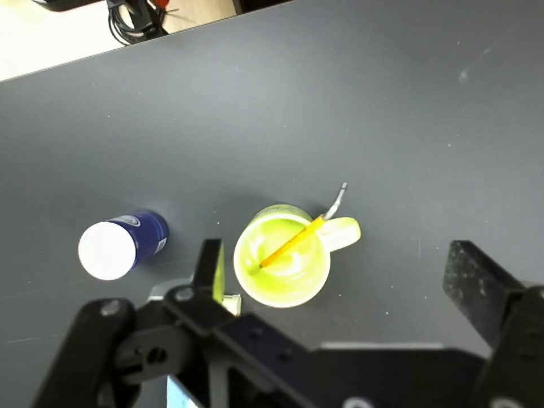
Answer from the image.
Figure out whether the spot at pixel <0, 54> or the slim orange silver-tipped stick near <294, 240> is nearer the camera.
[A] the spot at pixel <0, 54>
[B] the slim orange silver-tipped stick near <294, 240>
[B]
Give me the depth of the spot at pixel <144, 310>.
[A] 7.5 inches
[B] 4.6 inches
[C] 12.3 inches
[B]
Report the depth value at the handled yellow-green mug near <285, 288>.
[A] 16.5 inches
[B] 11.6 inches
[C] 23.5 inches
[A]
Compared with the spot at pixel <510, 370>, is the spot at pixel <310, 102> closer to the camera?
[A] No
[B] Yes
[A]
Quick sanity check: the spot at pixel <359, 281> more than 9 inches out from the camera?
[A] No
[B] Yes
[B]
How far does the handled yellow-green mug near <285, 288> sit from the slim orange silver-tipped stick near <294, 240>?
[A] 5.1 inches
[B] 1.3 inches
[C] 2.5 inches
[C]
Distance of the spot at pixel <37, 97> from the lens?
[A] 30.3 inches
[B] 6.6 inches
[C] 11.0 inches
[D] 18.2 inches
[D]
